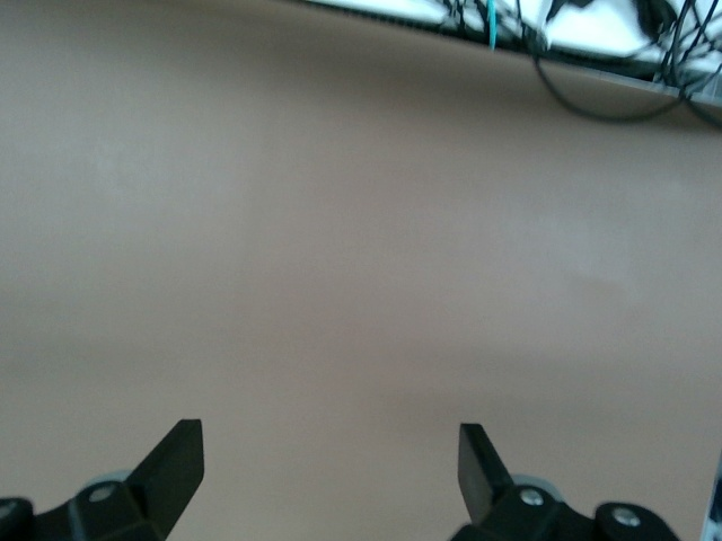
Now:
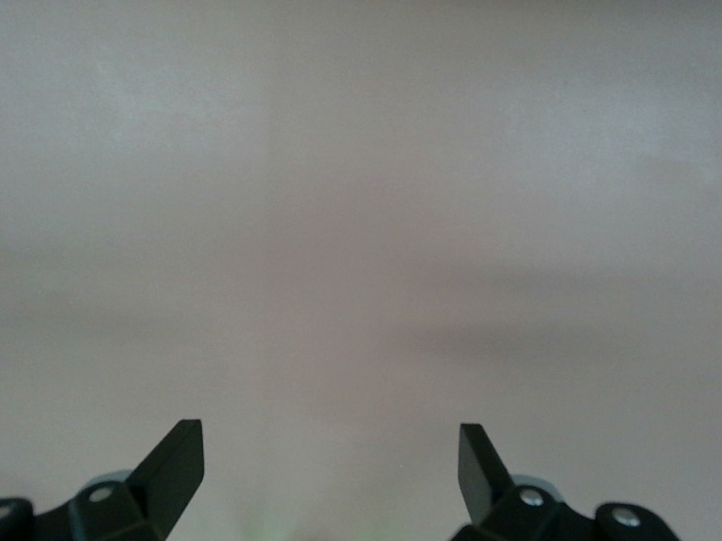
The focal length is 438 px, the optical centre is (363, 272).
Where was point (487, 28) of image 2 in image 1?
[444, 158]
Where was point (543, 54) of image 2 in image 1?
[490, 183]
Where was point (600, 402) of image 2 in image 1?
hidden
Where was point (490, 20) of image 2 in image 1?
[446, 152]
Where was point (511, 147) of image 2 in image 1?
[462, 257]
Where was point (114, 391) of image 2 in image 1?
[59, 467]
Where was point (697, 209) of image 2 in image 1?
[625, 323]
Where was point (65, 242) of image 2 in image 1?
[38, 314]
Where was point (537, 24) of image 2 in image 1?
[485, 158]
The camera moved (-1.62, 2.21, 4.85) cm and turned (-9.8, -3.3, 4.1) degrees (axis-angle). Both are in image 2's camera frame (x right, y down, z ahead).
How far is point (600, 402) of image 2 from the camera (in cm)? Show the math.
In image 1: hidden, so can't triangulate
Estimated depth ~ 62.4 cm
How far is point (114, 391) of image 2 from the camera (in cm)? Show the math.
In image 1: (59, 467)
Lens distortion: small
Without the rotation = (59, 467) rotated by (9.8, 3.3, -4.1) degrees = (122, 396)
Disparity in x = 122 - 114 = 8 px, too small to triangulate
Estimated depth ~ 59.8 cm
